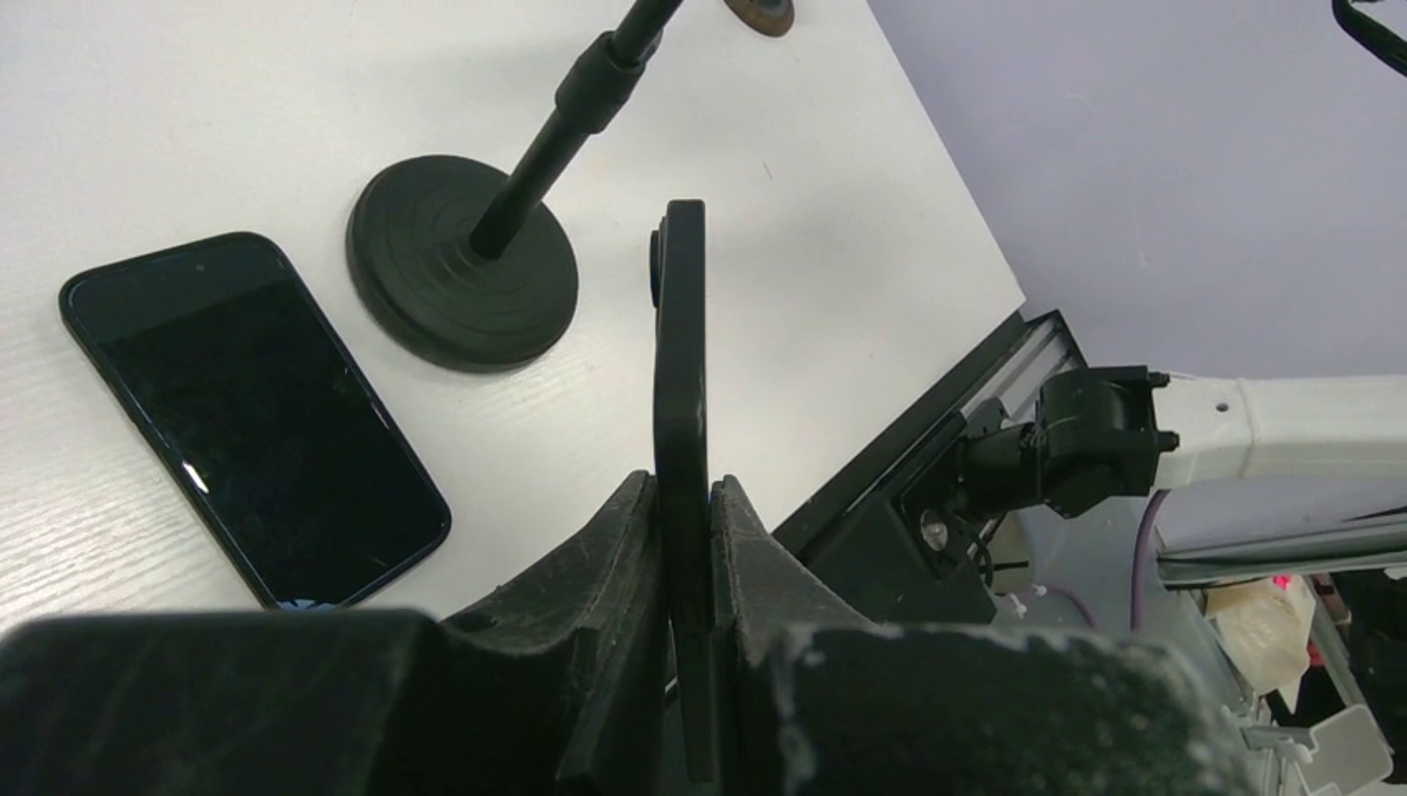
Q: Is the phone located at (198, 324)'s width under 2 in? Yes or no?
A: no
